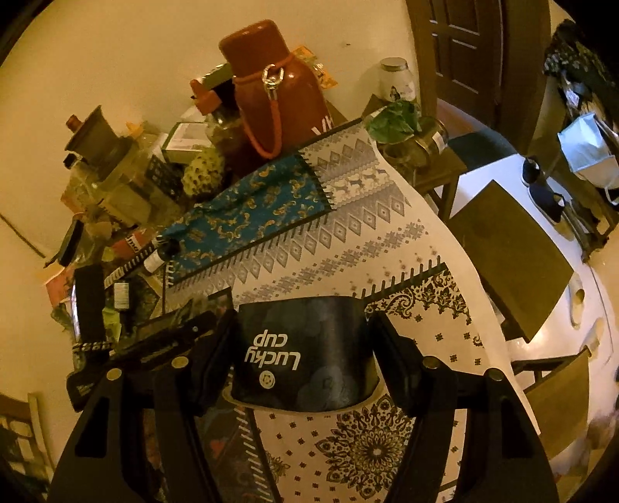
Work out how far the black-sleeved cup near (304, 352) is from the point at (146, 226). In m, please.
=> 0.348 m
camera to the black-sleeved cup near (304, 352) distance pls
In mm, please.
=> 84 mm
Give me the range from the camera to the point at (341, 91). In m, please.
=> 0.511 m
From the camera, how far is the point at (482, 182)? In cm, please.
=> 86.7 cm
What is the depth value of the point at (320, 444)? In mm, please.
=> 162 mm
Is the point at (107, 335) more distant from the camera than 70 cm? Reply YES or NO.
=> NO
